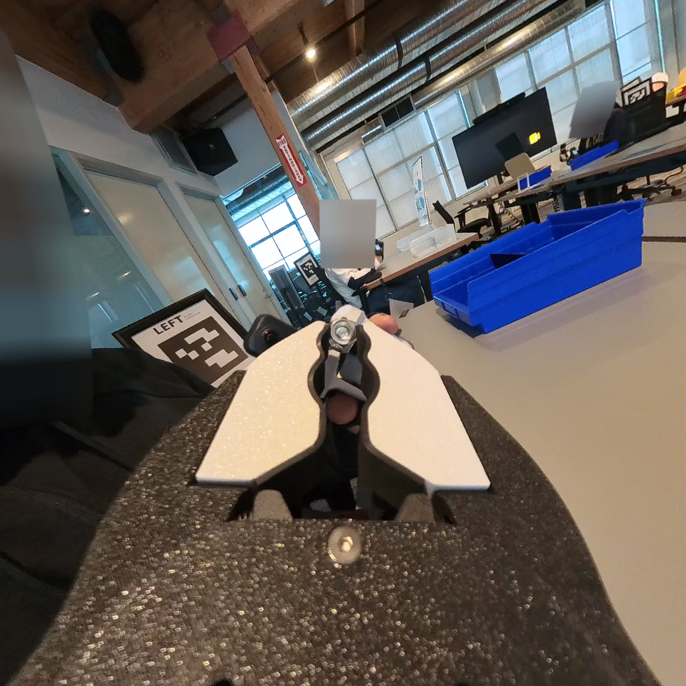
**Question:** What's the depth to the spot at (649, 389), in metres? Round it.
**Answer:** I'd estimate 0.27 m.

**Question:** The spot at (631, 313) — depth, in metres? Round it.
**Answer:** The spot at (631, 313) sits about 0.38 m away.

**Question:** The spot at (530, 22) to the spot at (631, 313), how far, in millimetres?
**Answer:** About 7014 mm.

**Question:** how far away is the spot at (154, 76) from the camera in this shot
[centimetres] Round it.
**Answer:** It's about 258 cm away.

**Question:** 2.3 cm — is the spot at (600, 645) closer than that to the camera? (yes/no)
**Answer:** No.

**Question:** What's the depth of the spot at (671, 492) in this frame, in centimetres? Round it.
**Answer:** 19 cm.

